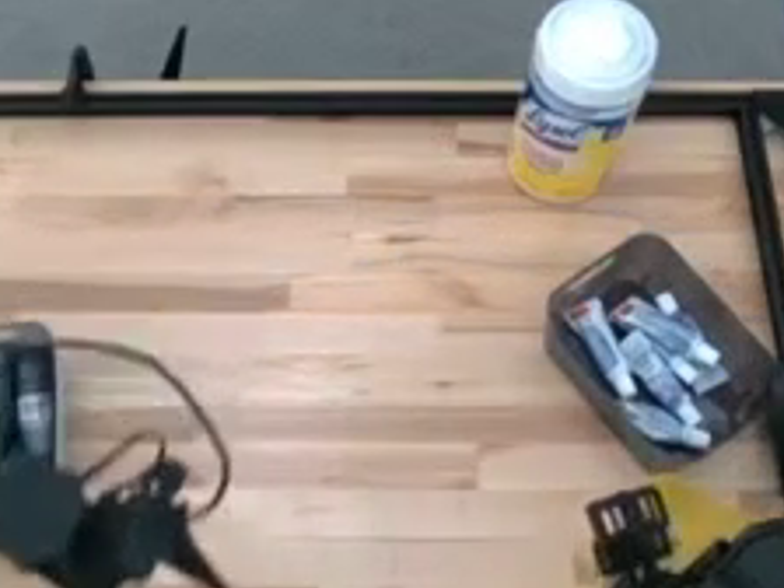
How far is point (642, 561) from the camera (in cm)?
81.1
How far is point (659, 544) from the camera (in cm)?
84.1
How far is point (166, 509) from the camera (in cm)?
81.4
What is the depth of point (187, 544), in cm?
81.2
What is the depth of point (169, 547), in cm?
81.7
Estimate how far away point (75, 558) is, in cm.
73.5
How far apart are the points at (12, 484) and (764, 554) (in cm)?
44.2
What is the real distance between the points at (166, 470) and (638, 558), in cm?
35.0
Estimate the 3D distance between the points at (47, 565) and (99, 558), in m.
0.056
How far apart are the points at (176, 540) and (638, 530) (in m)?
0.336
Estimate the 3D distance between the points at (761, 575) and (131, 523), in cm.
38.4
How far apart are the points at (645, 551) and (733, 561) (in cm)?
18.3
